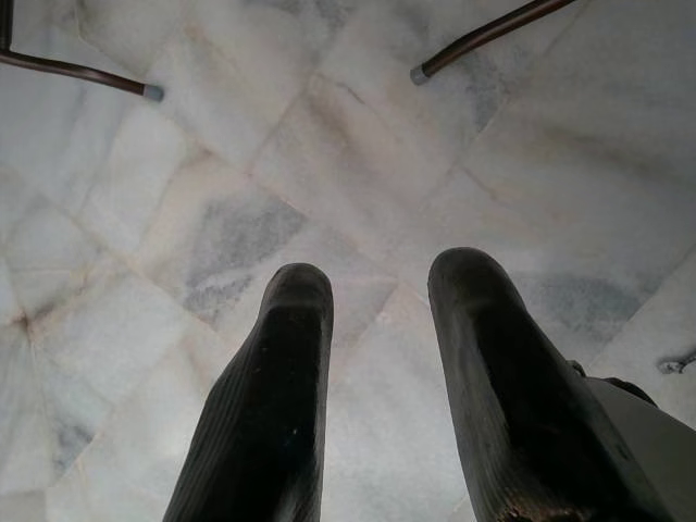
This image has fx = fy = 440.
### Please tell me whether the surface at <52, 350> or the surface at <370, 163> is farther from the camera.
The surface at <52, 350>

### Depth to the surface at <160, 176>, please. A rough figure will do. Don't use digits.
Seventy-six centimetres

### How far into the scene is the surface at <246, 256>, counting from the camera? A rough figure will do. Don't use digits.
Seventy-one centimetres

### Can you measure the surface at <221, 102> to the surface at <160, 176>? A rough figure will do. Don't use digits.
Seventeen centimetres

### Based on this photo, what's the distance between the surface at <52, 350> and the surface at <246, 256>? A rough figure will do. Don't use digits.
Forty-three centimetres

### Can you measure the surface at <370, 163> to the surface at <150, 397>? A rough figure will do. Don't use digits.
Fifty-four centimetres

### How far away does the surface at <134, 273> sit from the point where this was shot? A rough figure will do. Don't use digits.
Seventy-seven centimetres

